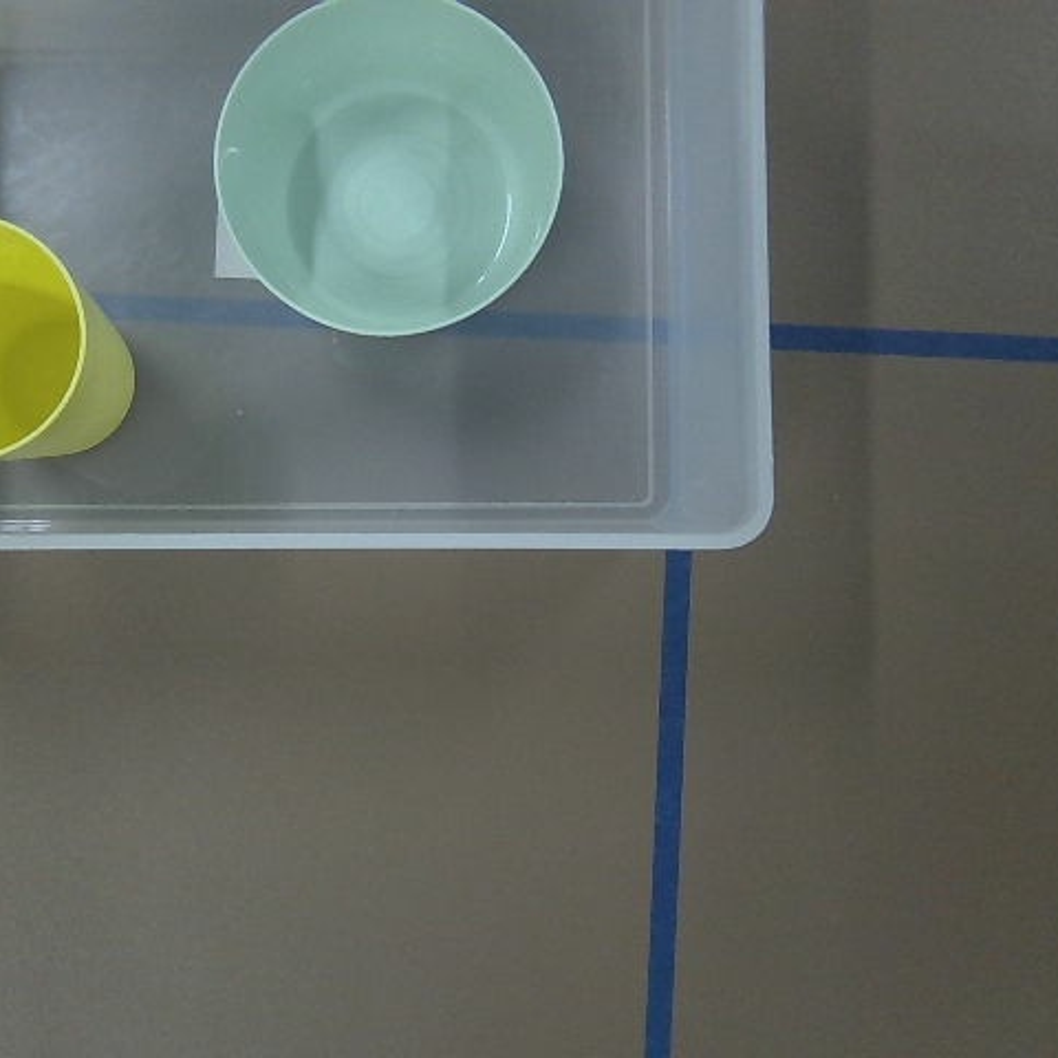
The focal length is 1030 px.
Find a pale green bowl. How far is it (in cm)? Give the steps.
Location: (391, 148)
Edge pixels: (217, 167), (563, 167)
Span in pixels = 563 − 217 = 346 px
Actual span ≈ 11.9 cm
Depth = focal length × actual span / span in pixels = 1030 × 11.9 / 346 = 35.4 cm
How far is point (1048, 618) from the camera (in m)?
0.39
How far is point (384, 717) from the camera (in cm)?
39.0
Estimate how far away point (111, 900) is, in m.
0.39
